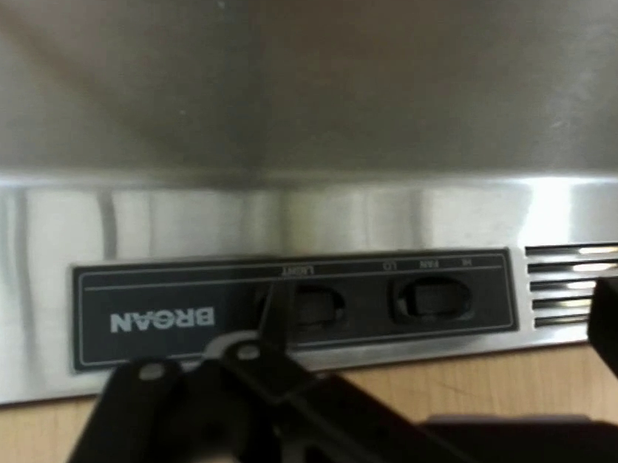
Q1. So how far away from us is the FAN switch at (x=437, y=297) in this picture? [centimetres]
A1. Depth: 17.9 cm.

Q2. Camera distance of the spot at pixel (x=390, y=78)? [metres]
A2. The depth is 0.141 m.

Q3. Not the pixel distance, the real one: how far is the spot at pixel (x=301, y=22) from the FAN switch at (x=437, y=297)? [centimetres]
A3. It comes to 10.0 cm.

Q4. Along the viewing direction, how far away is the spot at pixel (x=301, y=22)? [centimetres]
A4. 12.2 cm from the camera.

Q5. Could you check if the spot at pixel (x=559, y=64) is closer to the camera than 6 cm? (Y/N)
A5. N

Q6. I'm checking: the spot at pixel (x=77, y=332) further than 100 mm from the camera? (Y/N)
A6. Y

